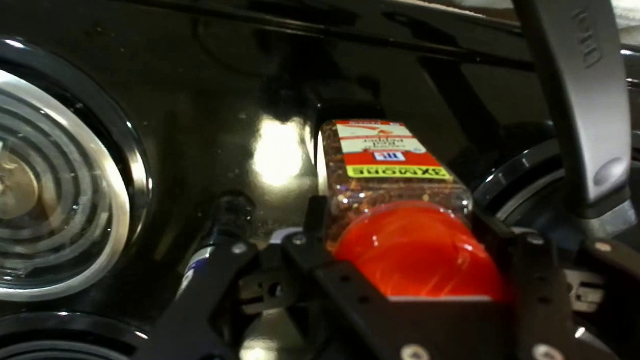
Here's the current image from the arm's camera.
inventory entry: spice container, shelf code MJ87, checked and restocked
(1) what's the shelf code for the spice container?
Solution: it's MJ87
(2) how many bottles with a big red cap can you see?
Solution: there's one.
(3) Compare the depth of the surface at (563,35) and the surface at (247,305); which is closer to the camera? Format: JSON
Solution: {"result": "surface at (247,305)"}
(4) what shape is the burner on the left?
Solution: it's round.
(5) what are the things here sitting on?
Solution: a shiny black stovetop
